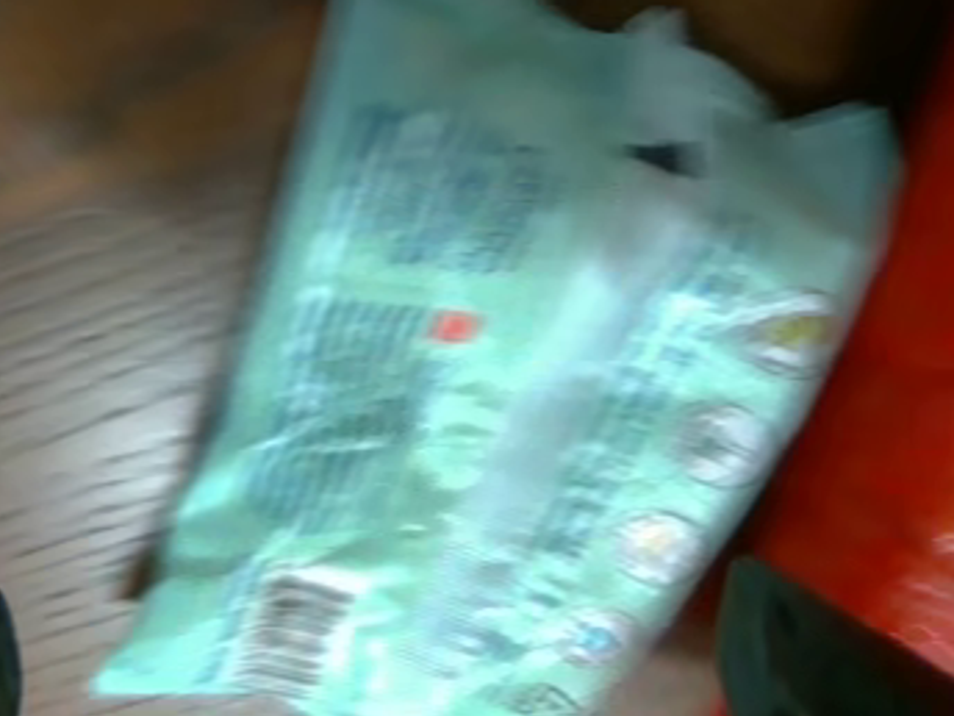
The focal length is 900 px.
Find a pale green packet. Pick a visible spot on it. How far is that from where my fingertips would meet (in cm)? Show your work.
Where the fingertips would meet: at (344, 653), depth ≈ 9.5 cm
Pale green packet: at (572, 248), depth ≈ 11.9 cm
Ahead = object depth - fingertip depth = 11.9 - 9.5 = 2.4 cm
Right of the fingertips ≈ 3.0 cm
Down from the fingertips ≈ -4.5 cm
Straight-line distance = √(ahead² + right² + down²) = √(2.4² + 3.0² + (-4.5)²) = 5.9 cm
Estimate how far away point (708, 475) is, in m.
0.138
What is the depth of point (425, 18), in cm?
11.9
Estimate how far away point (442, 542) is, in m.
0.144
